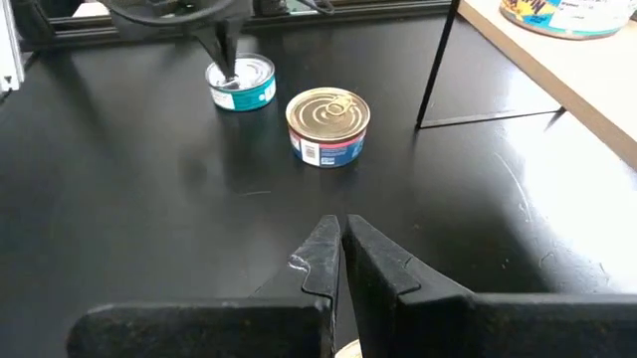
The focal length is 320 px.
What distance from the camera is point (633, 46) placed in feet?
0.70

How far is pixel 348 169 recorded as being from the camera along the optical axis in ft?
1.12

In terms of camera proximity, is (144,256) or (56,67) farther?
(56,67)

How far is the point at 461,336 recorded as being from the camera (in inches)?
1.50

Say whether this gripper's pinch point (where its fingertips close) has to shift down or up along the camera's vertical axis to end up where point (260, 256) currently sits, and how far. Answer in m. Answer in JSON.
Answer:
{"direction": "down", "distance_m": 0.050}

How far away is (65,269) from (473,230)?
0.35 metres

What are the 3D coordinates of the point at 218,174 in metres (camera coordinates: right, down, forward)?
(-0.102, -0.002, 0.336)

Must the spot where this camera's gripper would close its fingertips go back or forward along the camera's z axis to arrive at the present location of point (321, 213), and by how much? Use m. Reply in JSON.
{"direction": "forward", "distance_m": 0.195}

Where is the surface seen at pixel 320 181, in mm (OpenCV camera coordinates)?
(5, 5, 330)

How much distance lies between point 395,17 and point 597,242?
470 millimetres

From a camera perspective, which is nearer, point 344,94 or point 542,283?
point 542,283

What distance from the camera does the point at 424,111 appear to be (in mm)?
365

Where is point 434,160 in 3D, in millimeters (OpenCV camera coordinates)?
(127, -17, 349)

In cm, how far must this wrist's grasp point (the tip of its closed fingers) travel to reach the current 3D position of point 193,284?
19.7

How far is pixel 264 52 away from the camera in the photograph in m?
0.50

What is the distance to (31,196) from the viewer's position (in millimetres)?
317

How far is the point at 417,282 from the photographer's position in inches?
2.47

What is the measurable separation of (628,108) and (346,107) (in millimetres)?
219

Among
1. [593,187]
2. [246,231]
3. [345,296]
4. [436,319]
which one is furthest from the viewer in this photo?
[593,187]

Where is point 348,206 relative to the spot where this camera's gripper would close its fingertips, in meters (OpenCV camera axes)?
(0.020, 0.010, 0.200)

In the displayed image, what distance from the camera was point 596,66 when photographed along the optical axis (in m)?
0.20

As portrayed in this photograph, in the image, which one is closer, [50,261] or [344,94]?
[50,261]

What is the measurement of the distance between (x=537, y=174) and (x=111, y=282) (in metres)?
0.41

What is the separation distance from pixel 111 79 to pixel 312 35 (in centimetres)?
31.1

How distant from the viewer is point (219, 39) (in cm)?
35.8

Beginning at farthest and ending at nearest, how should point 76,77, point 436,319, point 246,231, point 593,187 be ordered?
point 76,77, point 593,187, point 246,231, point 436,319

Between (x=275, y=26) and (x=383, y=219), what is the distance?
419 mm
